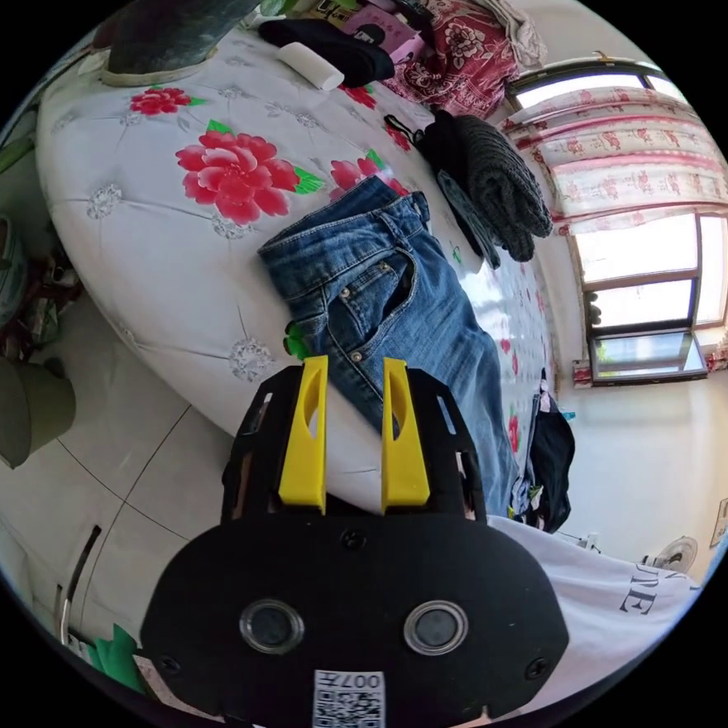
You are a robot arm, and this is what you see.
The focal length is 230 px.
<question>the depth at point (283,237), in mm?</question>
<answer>Roughly 183 mm.</answer>
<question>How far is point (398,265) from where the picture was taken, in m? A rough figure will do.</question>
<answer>Depth: 0.23 m.</answer>
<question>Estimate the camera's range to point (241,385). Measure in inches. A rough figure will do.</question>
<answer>It's roughly 7 in from the lens.</answer>
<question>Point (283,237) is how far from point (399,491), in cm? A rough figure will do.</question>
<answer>About 21 cm apart.</answer>
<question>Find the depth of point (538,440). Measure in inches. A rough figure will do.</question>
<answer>Maybe 37 in.</answer>
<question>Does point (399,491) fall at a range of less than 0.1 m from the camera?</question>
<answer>yes</answer>
